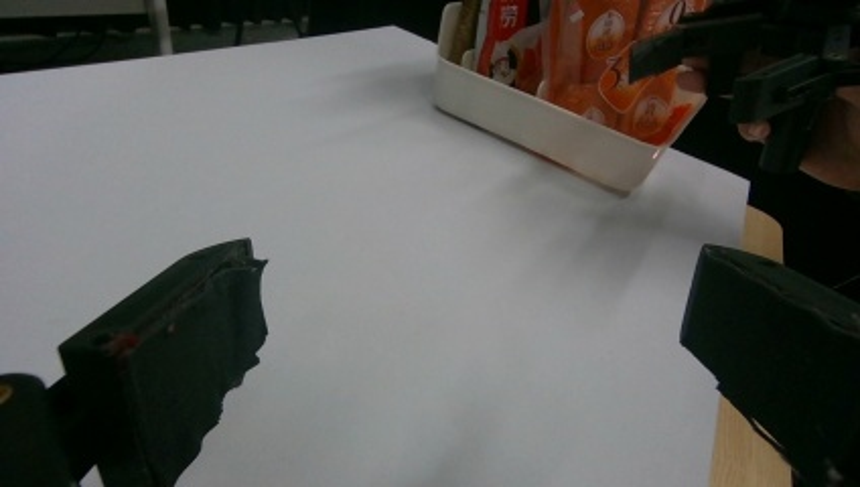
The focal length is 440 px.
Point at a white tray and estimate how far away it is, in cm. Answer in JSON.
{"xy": [593, 149], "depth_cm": 36.9}
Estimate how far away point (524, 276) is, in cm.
27.1
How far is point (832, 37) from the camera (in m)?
0.230
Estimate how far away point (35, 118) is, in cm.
28.4
